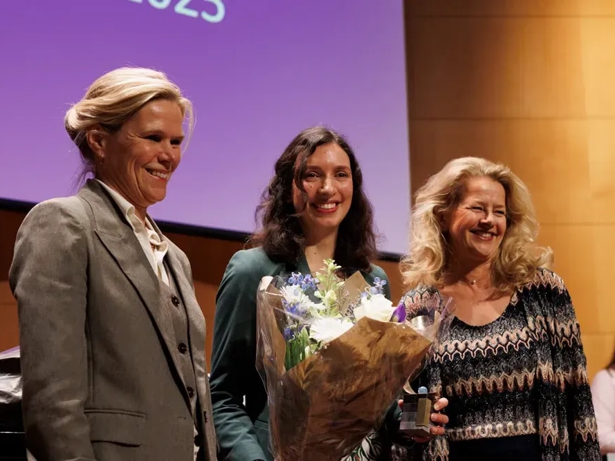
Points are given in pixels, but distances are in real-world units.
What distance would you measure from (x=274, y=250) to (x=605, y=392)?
3.15 metres

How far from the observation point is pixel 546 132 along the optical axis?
5.18 meters

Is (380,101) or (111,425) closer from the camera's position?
(111,425)

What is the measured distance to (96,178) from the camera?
163cm

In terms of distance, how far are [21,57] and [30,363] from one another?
7.59ft

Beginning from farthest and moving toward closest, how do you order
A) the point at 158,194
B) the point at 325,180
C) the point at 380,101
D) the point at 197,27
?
the point at 380,101, the point at 197,27, the point at 325,180, the point at 158,194

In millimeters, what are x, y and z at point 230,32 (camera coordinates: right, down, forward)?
(-378, -978, 3966)

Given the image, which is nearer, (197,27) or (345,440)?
(345,440)

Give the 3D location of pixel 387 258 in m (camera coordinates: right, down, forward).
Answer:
(0.45, 0.16, 4.52)

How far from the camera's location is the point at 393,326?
1.44 m

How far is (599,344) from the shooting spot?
5.18 meters

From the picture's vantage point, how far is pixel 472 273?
2619mm

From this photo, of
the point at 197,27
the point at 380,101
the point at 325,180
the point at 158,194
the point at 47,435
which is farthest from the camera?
the point at 380,101

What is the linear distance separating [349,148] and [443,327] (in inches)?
30.1

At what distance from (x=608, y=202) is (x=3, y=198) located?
3.72m

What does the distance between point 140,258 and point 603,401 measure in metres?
3.71

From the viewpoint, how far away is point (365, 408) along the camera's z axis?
1475 millimetres

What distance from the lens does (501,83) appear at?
5156 millimetres

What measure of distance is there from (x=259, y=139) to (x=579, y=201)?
2348mm

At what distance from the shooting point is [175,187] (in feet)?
12.2

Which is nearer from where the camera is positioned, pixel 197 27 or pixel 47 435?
pixel 47 435

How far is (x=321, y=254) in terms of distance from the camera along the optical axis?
7.13 ft

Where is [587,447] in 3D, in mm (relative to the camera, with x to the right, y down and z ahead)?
(805, 624, 2315)
